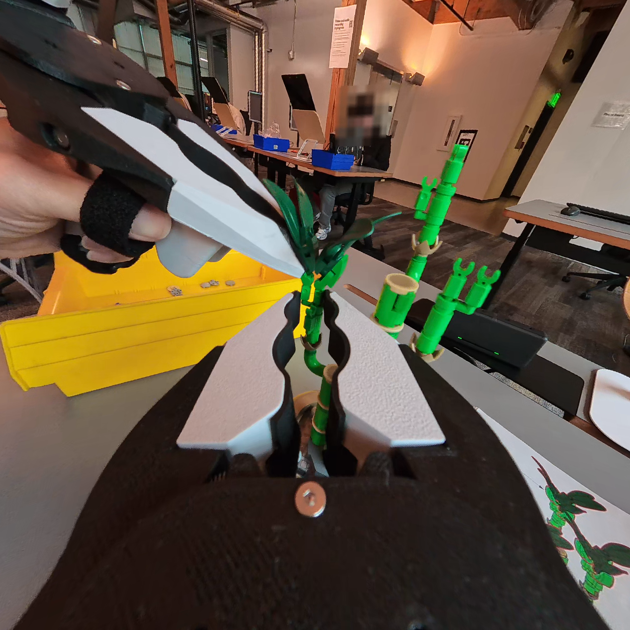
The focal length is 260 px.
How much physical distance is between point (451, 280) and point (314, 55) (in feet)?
22.630

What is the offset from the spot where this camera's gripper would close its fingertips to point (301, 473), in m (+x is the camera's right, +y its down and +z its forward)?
(-0.008, 0.122, 0.028)

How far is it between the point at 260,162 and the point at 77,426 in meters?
2.879

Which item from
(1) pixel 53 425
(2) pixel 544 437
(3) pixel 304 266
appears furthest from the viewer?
(2) pixel 544 437

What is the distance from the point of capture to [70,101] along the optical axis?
0.308 ft

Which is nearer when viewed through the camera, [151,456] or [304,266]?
[151,456]

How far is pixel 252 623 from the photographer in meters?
0.037

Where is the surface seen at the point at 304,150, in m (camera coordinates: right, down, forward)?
(-0.094, -1.443, 2.323)

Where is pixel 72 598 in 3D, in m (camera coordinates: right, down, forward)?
(-0.036, 0.042, 0.040)

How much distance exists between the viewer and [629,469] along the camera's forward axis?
269 mm

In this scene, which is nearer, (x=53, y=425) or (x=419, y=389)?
(x=419, y=389)

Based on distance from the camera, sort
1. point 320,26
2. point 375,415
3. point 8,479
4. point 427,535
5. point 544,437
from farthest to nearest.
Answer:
point 320,26 > point 544,437 > point 8,479 > point 375,415 > point 427,535

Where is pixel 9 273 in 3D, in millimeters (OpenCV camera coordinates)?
(-1042, -143, 901)

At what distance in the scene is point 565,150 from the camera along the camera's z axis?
3122mm

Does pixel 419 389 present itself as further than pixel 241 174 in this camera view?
No

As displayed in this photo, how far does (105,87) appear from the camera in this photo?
0.108 m

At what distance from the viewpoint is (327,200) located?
90.83 inches

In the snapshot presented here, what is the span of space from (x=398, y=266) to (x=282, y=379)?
255.9cm

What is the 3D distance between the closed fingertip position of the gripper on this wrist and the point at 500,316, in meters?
0.340

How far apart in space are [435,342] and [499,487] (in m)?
0.065

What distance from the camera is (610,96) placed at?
276.7 cm

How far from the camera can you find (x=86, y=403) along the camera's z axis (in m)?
0.253

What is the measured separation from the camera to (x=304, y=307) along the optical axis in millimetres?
346

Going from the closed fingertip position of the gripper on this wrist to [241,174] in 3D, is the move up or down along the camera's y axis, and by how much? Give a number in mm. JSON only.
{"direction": "up", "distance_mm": 61}

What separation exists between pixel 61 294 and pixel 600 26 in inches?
314.33

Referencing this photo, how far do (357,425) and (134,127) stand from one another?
0.140 metres

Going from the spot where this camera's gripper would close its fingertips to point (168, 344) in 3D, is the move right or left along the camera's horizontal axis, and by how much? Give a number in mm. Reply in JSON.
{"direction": "left", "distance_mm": 148}
